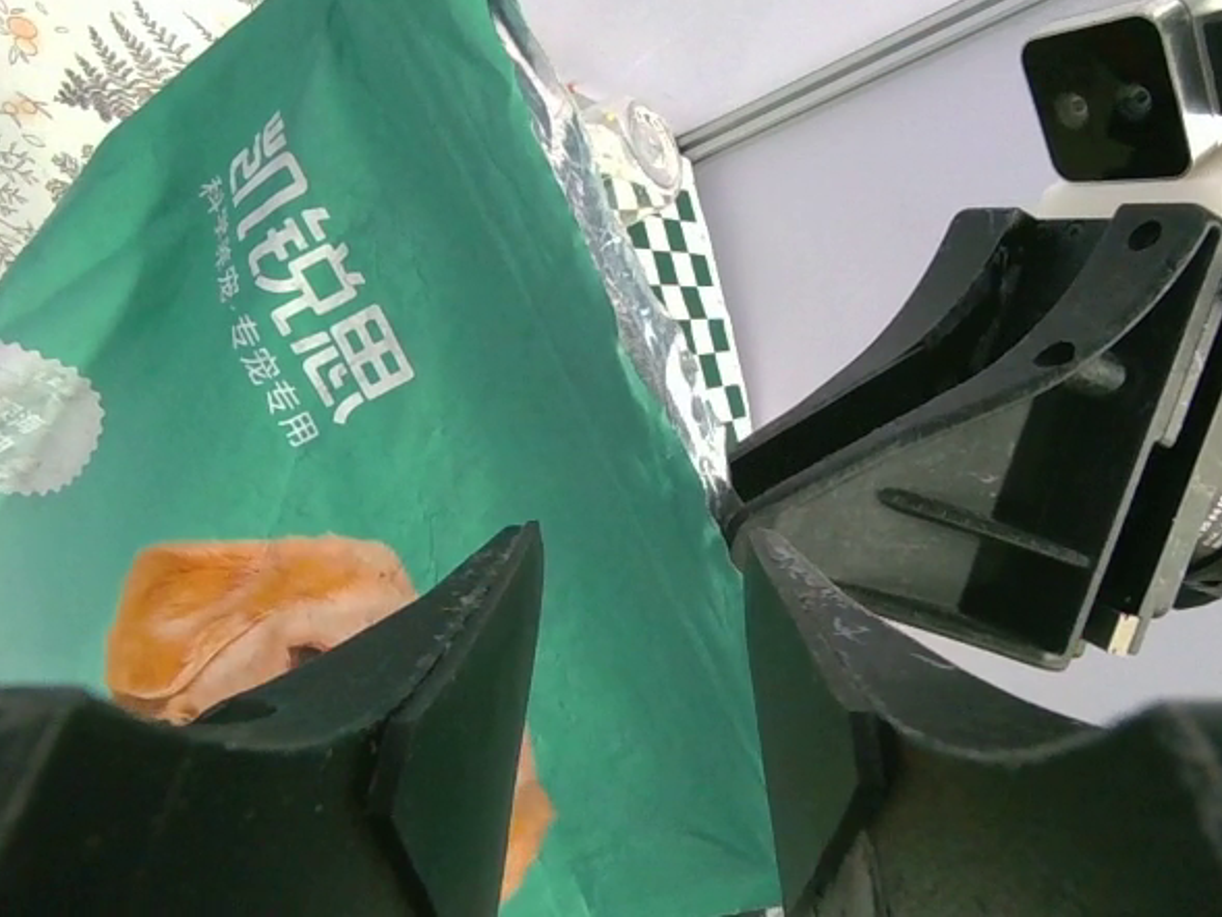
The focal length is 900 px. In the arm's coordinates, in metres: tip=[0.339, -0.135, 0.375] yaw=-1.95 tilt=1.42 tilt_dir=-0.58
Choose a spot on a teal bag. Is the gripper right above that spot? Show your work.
Teal bag: pixel (289, 347)
Spot straight below the gripper: (351, 607)
Error right in the picture ≈ -0.029 m
Error up in the picture ≈ 0.049 m
Picture right, in the arm's axes = (cos(yaw), sin(yaw)) = (cos(-1.95), sin(-1.95)) = (-0.370, -0.929)
Picture up, in the arm's axes = (-sin(yaw), cos(yaw)) = (0.929, -0.370)
Move = error right · picture right + error up · picture up = -0.029 · (-0.370, -0.929) + 0.049 · (0.929, -0.370) = (0.056, 0.009) m
New position = tip + move = (0.339, -0.135) + (0.056, 0.009) = (0.395, -0.126) m
Length of the move = √(0.056² + 0.009²) = 0.057 m
Lined up (within 0.02 m)? 0.057 ≥ 0.02, so no
